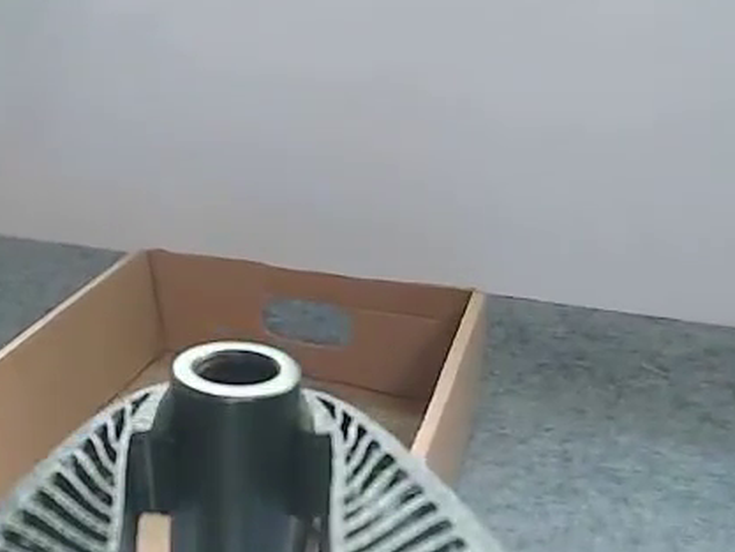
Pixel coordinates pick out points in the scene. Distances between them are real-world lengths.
Measured point to point, the spot at (230,44) and the spot at (295,284) are 0.17 m apart.
The spot at (519,0) has a depth from the camera of 0.42 m.
The front-to-back separation from the spot at (295,284) back to the spot at (230,44) is 0.07 m.
The z-distance from the camera to the spot at (90,205) is 0.57 m.
The nearer to the camera, of the spot at (395,535) and the spot at (545,214), is the spot at (395,535).
